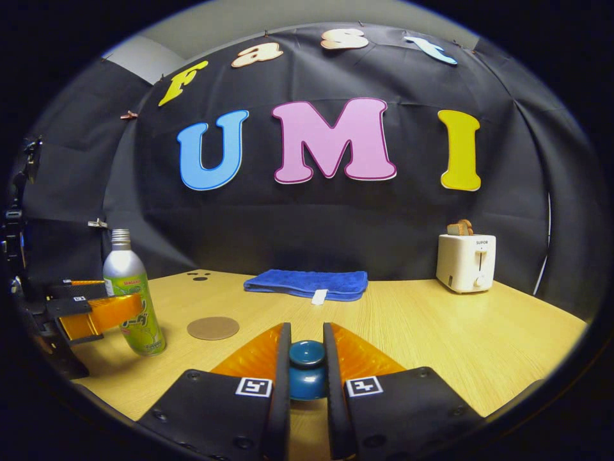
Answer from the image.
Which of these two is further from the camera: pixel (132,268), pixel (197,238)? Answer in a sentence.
That's pixel (197,238).
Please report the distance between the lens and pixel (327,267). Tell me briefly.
About 26.2 in.
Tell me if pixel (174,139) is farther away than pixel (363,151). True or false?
true
